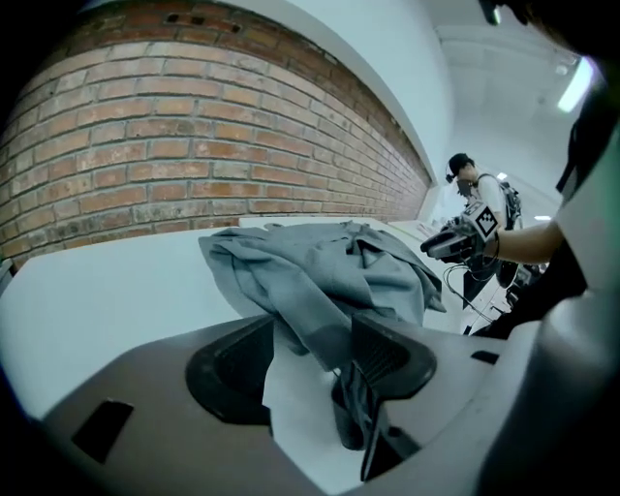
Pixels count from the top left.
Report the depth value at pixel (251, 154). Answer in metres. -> 0.402
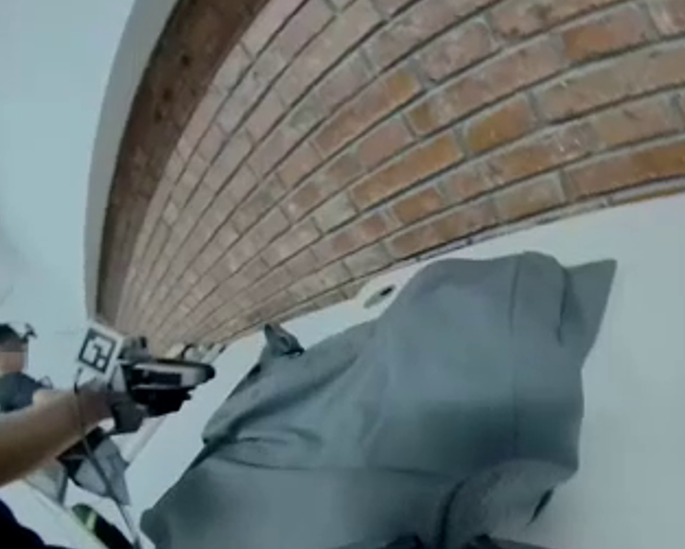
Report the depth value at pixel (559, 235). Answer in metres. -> 0.373
